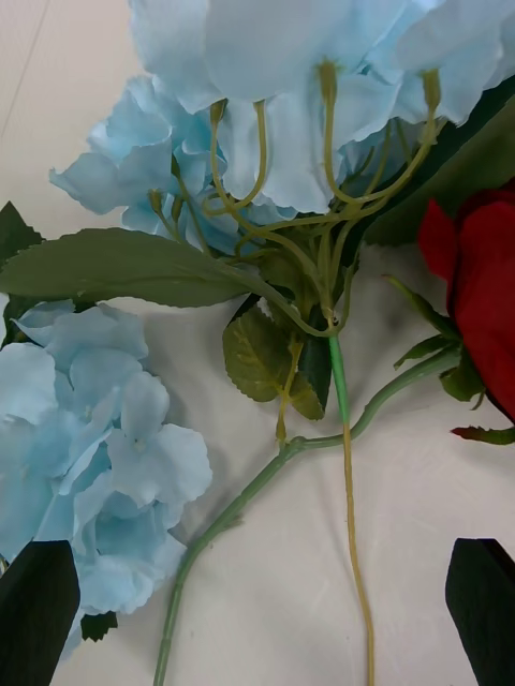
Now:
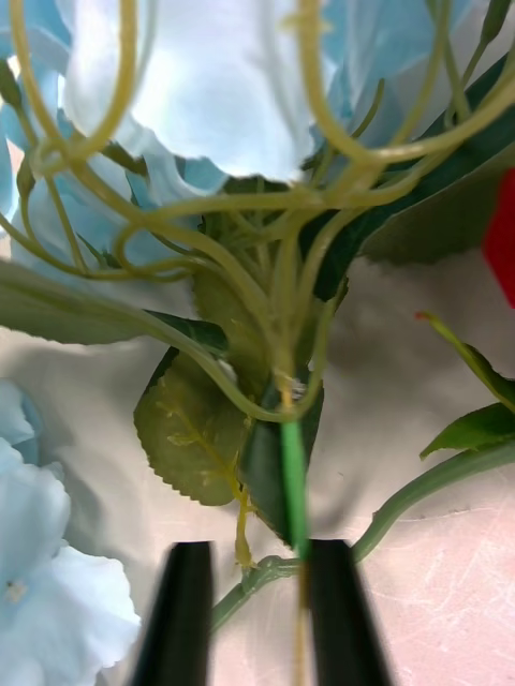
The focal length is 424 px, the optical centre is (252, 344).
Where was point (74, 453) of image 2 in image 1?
[170, 374]
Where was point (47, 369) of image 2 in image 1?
[154, 316]
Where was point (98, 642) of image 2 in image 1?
[186, 485]
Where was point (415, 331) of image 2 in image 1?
[394, 290]
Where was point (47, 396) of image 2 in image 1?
[153, 334]
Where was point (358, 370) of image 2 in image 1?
[357, 315]
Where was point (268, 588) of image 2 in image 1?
[295, 462]
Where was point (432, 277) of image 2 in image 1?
[406, 254]
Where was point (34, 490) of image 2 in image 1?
[149, 388]
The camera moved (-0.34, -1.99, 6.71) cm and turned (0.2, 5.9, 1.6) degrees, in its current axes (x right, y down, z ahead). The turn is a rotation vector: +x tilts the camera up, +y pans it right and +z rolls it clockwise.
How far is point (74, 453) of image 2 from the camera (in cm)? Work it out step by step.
Same point in image 1: (170, 374)
Lens distortion: small
Without the rotation = (170, 374) rotated by (-0.2, -5.9, -1.6) degrees = (125, 379)
Shift in y = 379 - 453 = -74 px
Pixels from centre = 379 - 344 = 35 px
Depth = (focal length · move down - pixels from centre · move ahead) / shift = (424 · (-1.99) - 35 · 6.71) / (-74) = (-843.76 - 234.85) / (-74) = -1078.61 / (-74) = 14.6 cm
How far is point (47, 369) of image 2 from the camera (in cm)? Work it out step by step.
Same point in image 1: (154, 316)
Lens distortion: small
Without the rotation = (154, 316) rotated by (-0.2, -5.9, -1.6) degrees = (106, 320)
Shift in x = 106 - 47 = 59 px
Pixels from centre = 106 - 252 = -146 px
Depth = (focal length · move right - pixels from centre · move ahead) / shift = (424 · (-0.34) - (-146) · 6.71) / 59 = (-144.16 - (-979.66)) / 59 = 835.5 / 59 = 14.2 cm
